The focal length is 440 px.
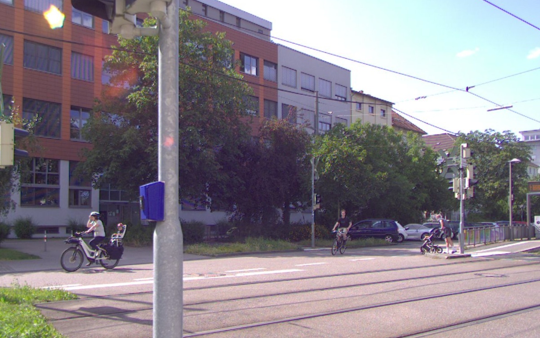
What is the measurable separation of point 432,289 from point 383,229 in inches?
915

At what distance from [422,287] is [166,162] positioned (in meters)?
7.84

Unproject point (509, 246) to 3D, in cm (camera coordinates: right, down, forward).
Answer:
(1091, 346, 2168)

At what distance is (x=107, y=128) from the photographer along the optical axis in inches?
921

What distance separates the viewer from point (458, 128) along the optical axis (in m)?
61.9

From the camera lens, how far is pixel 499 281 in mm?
10343

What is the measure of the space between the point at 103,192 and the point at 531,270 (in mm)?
33856

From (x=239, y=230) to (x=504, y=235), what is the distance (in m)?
15.9

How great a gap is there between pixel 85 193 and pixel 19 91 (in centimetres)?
894

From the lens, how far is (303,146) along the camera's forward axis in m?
33.9

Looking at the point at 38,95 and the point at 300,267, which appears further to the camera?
the point at 38,95

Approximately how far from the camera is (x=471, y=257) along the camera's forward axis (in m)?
16.1

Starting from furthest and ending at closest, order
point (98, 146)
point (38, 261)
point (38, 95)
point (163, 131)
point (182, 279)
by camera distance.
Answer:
1. point (38, 95)
2. point (98, 146)
3. point (38, 261)
4. point (182, 279)
5. point (163, 131)

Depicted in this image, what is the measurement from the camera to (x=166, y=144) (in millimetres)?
2333

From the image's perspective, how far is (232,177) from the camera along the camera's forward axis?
2712 cm

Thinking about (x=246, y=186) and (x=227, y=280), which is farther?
(x=246, y=186)

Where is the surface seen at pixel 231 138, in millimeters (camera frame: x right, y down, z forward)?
(-2408, -1773, 27117)

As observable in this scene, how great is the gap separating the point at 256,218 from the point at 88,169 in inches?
471

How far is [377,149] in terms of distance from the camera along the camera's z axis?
43.9m

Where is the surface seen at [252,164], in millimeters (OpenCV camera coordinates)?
(-1238, -320, 30325)

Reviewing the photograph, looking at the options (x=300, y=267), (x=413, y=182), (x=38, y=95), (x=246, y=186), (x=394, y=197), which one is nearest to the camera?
(x=300, y=267)

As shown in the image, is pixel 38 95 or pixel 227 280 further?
pixel 38 95

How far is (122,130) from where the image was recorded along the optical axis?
2167 centimetres
